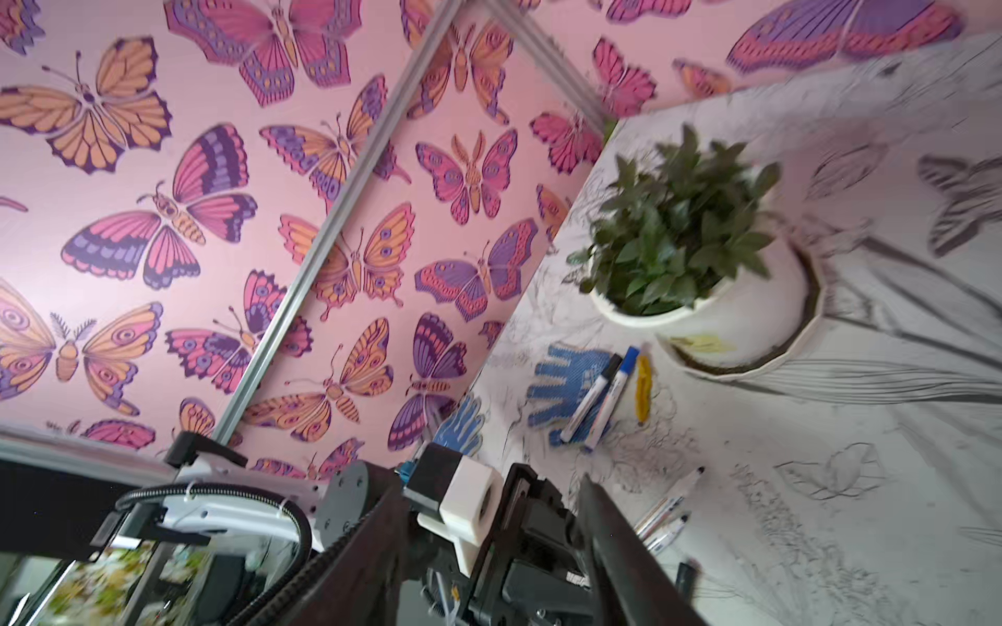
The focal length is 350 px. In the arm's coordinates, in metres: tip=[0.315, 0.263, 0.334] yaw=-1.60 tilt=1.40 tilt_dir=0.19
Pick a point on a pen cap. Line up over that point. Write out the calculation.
Pen cap: at (613, 359)
Spot straight below the gripper: (863, 625)
Gap right in the picture: about -0.096 m
Gap up in the picture: about 0.255 m
Picture right, in the arm's axes = (cos(yaw), sin(yaw)) = (cos(-1.60), sin(-1.60)) = (-0.029, -1.000)
Picture up, in the arm's axes = (-sin(yaw), cos(yaw)) = (1.000, -0.029)
Move = gap right * picture right + gap up * picture up = -0.096 * (-0.029, -1.000) + 0.255 * (1.000, -0.029) = (0.258, 0.089) m
Target = tip + move = (0.315, 0.263) + (0.258, 0.089) = (0.573, 0.352) m
Length of the move = sqrt(0.258^2 + 0.089^2) = 0.273 m
Lined up before the move (within 0.02 m)? 0.273 >= 0.02, so no
